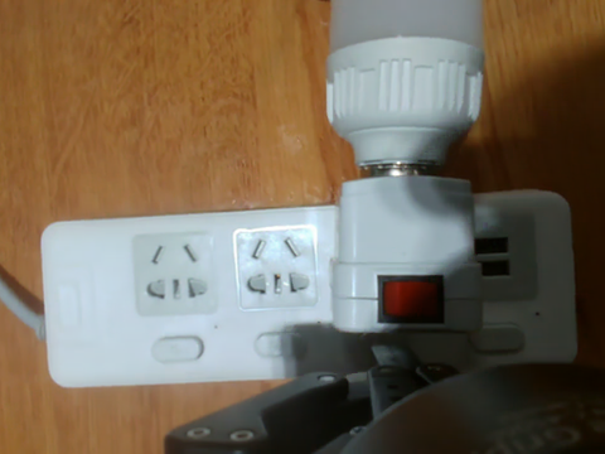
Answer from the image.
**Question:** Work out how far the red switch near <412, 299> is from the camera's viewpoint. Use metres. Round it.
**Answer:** 0.16 metres

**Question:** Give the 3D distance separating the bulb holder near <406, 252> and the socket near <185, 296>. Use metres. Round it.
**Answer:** 0.11 metres

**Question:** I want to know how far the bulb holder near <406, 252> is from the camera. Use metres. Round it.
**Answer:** 0.16 metres

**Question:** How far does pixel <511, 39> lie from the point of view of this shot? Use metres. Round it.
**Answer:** 0.25 metres

